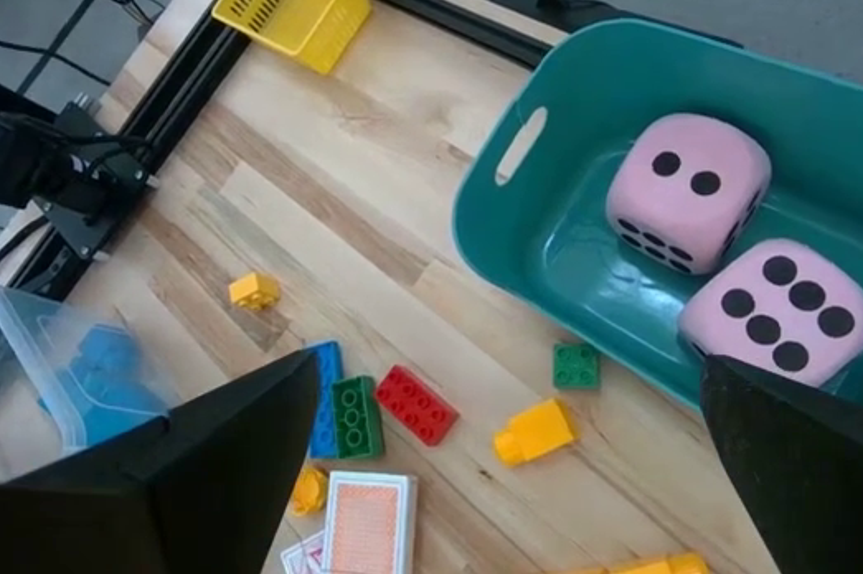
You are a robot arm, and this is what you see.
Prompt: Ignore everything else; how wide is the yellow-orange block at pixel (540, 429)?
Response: Probably around 3.1 centimetres.

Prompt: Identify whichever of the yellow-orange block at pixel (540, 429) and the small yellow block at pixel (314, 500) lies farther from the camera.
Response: It would be the small yellow block.

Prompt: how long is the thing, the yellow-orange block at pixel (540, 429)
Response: I'd say 5.8 centimetres.

